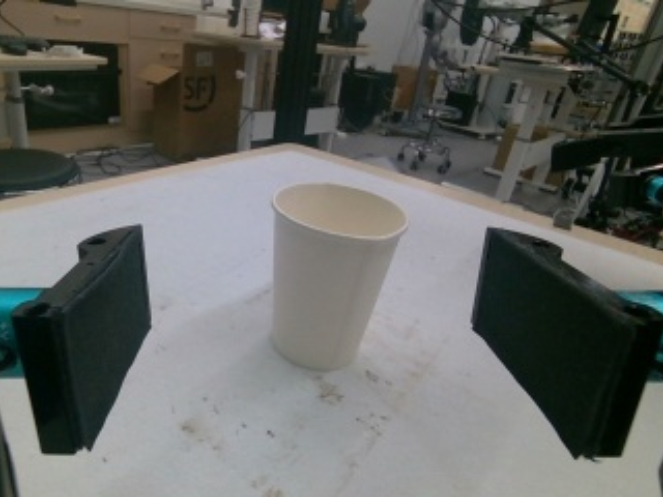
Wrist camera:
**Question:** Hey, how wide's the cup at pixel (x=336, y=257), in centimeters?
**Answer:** roughly 5.8 centimeters

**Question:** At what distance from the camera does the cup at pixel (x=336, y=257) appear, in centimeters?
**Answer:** roughly 21.5 centimeters

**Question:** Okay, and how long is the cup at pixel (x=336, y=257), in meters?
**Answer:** roughly 0.107 meters

